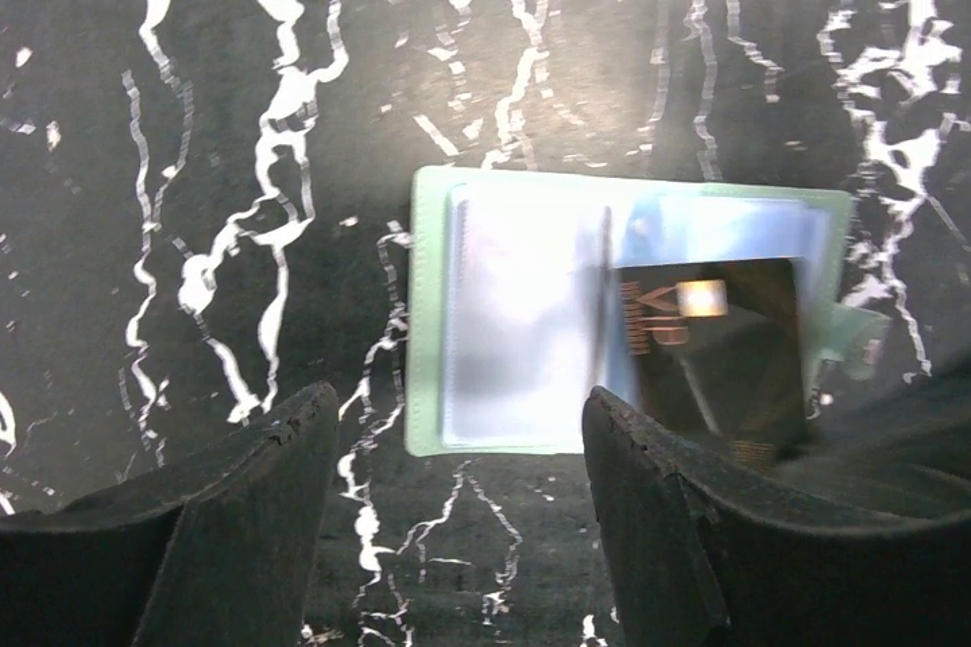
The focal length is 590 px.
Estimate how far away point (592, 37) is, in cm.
19.3
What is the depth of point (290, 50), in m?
0.19
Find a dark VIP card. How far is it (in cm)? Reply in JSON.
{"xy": [710, 310], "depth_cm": 17.1}
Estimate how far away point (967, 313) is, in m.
0.23
